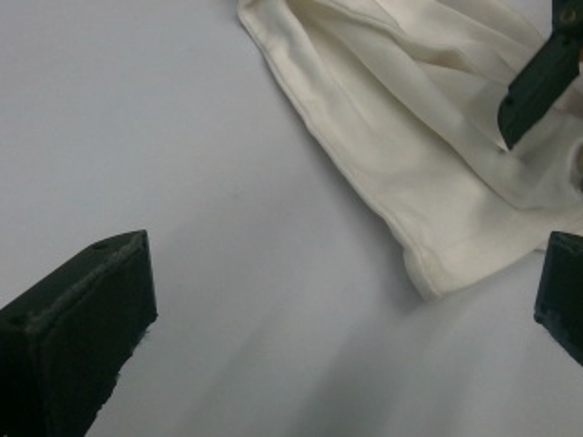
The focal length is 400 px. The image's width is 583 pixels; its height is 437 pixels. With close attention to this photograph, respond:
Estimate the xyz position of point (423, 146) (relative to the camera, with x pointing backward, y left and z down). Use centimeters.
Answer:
(-19.4, -6.6, -3.6)

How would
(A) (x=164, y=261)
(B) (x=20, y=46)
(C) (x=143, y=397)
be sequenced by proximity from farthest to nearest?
1. (B) (x=20, y=46)
2. (A) (x=164, y=261)
3. (C) (x=143, y=397)

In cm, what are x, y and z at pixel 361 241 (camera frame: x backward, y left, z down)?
(-16.5, -3.0, 1.0)

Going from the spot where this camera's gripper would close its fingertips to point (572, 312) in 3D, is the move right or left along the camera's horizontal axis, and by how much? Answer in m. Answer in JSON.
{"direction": "right", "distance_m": 0.037}

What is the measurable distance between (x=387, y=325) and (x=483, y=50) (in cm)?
18.8

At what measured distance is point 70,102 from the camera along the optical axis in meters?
0.193

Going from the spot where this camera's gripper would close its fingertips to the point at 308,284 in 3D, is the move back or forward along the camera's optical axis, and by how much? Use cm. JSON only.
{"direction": "forward", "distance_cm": 3.9}

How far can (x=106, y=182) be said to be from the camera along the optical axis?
6.67 inches

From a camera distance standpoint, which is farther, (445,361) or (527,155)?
(527,155)

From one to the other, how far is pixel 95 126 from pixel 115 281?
0.137 m

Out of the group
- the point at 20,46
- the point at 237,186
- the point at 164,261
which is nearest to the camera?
the point at 164,261

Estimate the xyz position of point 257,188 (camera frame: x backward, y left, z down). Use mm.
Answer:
(-175, 14, -13)

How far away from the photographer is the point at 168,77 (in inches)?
8.23

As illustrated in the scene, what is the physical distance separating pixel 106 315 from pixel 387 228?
0.406 ft

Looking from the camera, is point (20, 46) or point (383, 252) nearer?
point (383, 252)

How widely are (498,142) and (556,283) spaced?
0.418ft

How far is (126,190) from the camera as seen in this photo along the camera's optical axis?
16.8cm

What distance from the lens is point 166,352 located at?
13.4 centimetres

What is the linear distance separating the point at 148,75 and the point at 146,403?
15.9cm

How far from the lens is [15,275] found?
0.472 feet

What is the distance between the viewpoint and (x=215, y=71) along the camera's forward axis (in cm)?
21.5

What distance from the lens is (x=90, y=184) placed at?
168 millimetres

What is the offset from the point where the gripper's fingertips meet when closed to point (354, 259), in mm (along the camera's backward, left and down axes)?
(-47, -11, 9)

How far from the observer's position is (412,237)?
159 millimetres

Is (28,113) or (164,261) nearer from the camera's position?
(164,261)

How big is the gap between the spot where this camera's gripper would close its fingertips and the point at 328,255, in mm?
48

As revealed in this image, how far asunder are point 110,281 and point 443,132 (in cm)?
16.9
